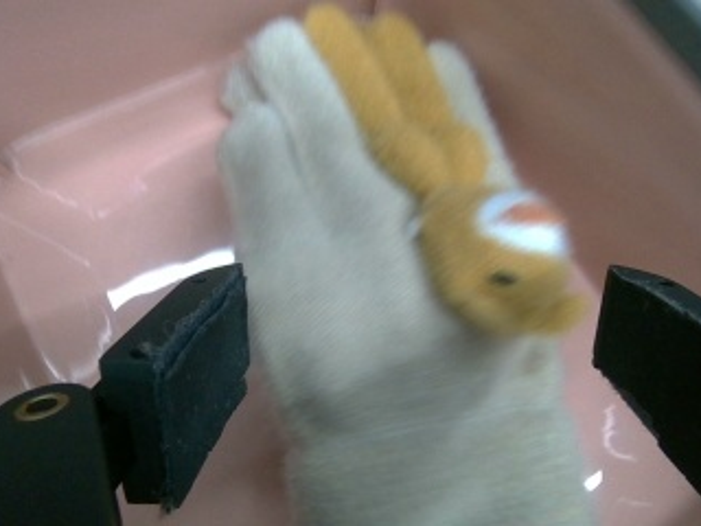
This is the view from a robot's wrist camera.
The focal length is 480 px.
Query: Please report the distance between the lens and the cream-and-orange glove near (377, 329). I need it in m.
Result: 0.111
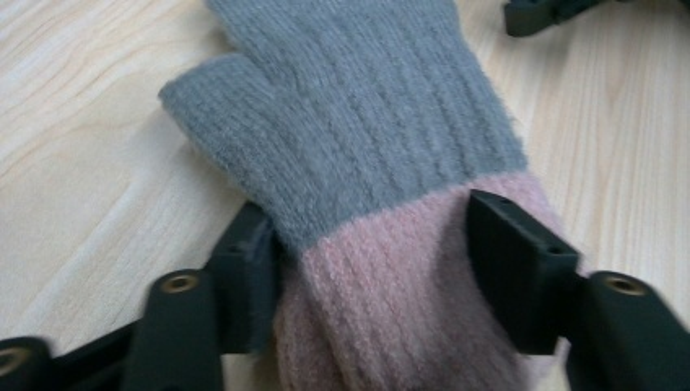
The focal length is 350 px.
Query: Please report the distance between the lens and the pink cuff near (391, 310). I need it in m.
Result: 0.079
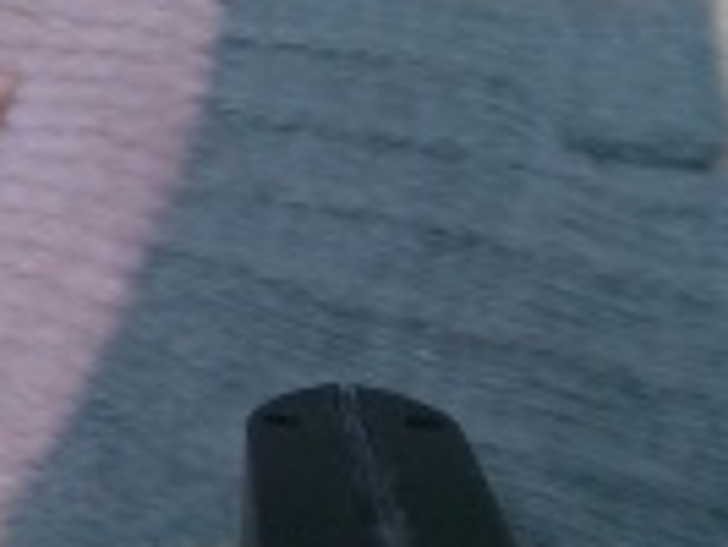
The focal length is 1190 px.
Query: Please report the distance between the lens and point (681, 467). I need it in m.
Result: 0.134
